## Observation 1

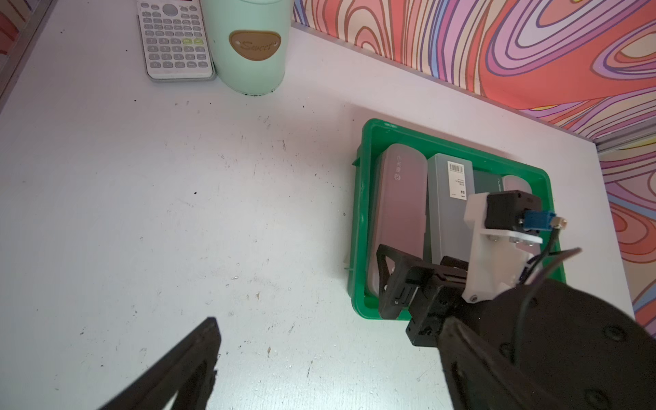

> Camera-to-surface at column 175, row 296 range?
262 millimeters
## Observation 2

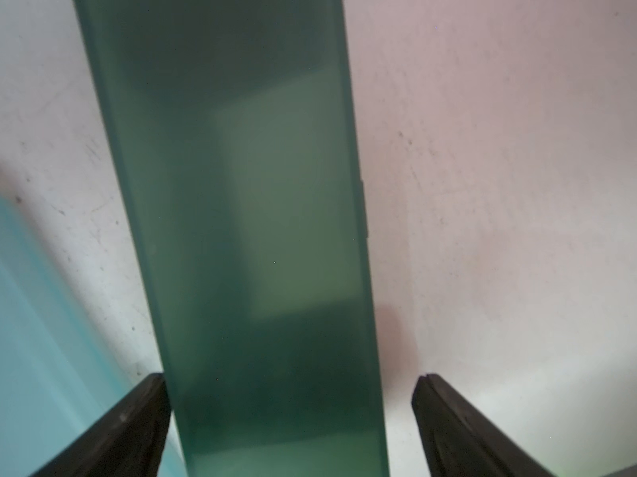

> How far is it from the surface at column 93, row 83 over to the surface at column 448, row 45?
127 millimeters
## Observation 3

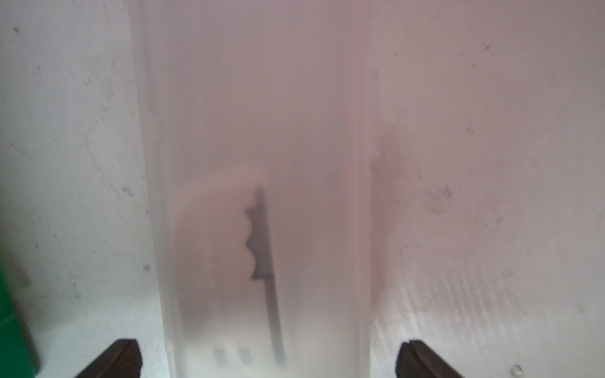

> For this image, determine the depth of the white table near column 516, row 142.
109 millimeters
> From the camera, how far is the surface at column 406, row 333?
118 millimeters
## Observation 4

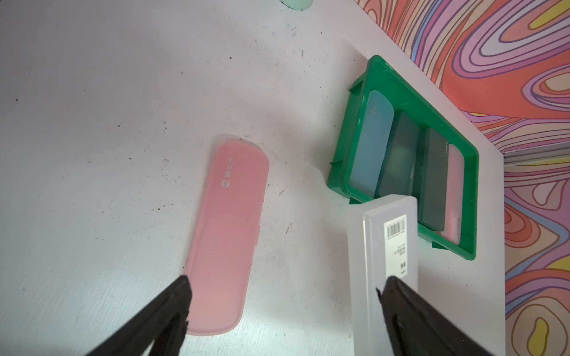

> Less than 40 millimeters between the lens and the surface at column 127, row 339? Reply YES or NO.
NO
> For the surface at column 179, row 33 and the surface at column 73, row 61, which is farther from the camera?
the surface at column 179, row 33
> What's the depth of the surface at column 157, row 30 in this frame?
257 millimeters
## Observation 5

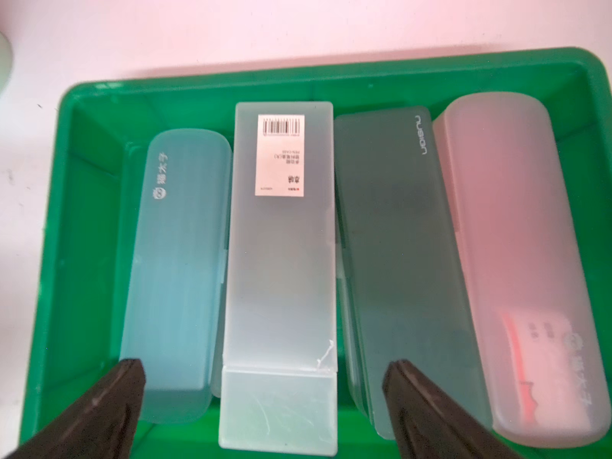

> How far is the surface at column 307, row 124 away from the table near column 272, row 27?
145 millimeters
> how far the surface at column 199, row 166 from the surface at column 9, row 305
205 millimeters
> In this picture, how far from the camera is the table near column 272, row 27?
259 millimeters
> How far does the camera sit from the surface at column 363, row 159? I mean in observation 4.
361 millimeters
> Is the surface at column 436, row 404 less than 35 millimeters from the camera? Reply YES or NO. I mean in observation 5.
NO
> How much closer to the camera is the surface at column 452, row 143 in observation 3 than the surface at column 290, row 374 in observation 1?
171 millimeters
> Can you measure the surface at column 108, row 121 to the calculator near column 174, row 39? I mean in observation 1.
133 millimeters
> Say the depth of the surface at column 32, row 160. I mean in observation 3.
99 millimeters
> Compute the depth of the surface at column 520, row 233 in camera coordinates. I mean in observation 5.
192 millimeters
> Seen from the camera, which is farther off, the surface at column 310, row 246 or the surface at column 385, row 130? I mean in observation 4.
the surface at column 385, row 130
